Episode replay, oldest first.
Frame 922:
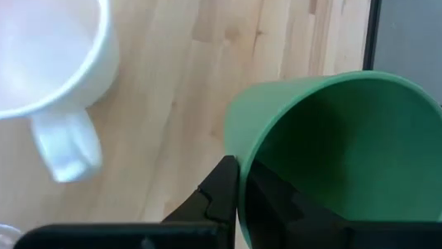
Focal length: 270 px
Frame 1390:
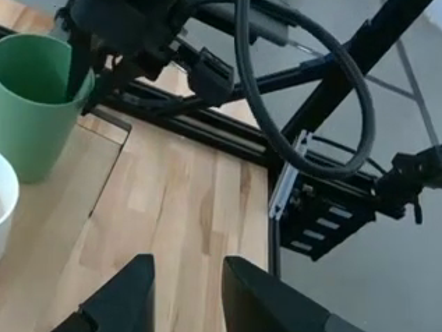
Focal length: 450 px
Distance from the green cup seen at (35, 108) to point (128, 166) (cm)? ~29.6 cm
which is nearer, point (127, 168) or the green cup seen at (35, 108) The green cup seen at (35, 108)
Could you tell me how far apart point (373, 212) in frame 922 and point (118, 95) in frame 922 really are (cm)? ~32.3 cm
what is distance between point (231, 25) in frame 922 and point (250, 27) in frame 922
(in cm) ~2.9 cm
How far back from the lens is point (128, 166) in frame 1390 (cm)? ~70.6 cm
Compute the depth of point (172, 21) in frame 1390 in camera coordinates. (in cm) ~33.6 cm
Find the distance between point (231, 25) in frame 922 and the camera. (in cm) ~40.4 cm
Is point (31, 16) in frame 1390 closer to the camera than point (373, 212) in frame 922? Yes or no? No
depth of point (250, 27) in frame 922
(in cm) ~41.0 cm
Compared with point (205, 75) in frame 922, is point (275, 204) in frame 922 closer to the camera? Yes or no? Yes
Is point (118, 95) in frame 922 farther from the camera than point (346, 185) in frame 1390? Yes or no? No
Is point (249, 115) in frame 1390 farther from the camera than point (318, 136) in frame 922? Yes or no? Yes
